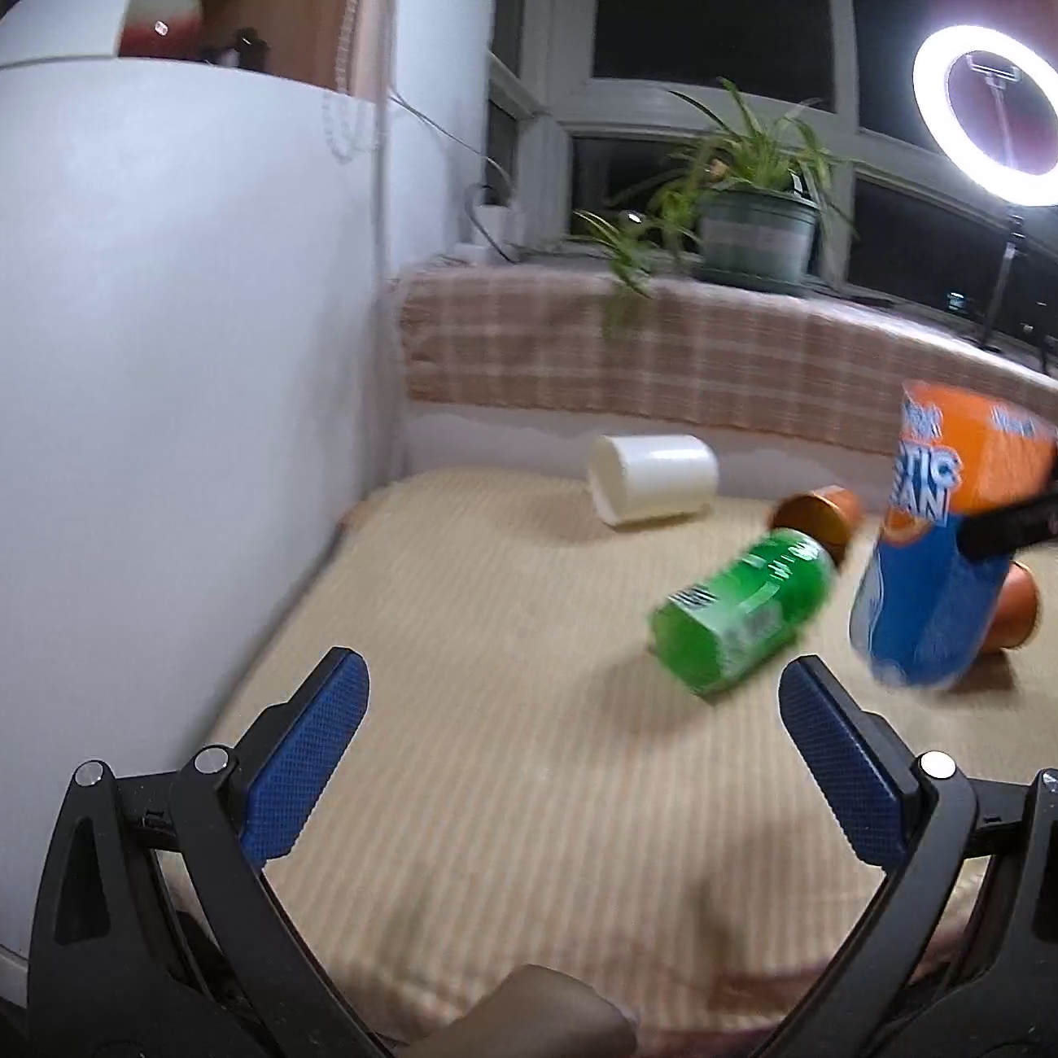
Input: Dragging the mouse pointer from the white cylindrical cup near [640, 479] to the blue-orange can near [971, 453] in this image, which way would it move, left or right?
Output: right
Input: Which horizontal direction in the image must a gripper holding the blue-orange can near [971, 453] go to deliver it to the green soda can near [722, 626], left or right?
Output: left
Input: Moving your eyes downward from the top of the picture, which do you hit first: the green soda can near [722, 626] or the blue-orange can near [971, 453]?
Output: the blue-orange can
